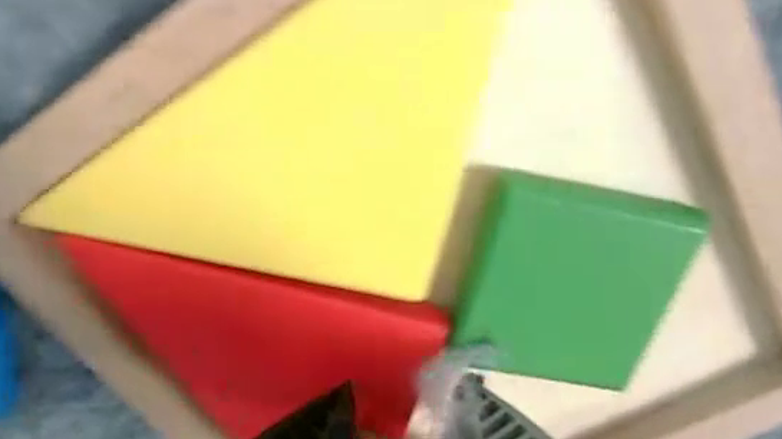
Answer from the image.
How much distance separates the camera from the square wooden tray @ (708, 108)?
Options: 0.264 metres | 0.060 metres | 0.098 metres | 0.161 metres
0.098 metres
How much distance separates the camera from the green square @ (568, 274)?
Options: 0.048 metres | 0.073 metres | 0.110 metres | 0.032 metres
0.110 metres
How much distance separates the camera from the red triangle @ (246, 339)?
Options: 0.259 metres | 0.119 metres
0.119 metres
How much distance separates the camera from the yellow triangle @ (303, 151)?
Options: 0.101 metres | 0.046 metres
0.101 metres
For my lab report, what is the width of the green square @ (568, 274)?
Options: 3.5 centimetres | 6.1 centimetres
3.5 centimetres
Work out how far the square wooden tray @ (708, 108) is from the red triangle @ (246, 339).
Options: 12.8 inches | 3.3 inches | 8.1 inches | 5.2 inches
3.3 inches
